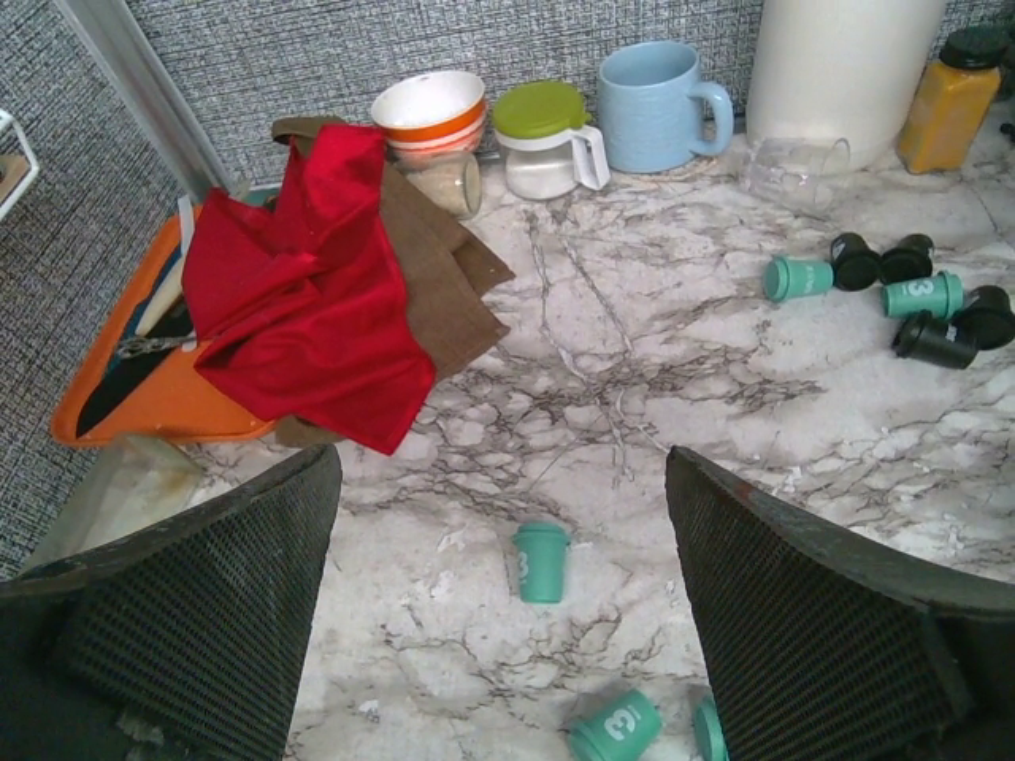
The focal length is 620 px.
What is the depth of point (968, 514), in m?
0.367
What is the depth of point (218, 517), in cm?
9.7
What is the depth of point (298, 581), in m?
0.121
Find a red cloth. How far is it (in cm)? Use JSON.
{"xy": [294, 289], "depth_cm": 50.8}
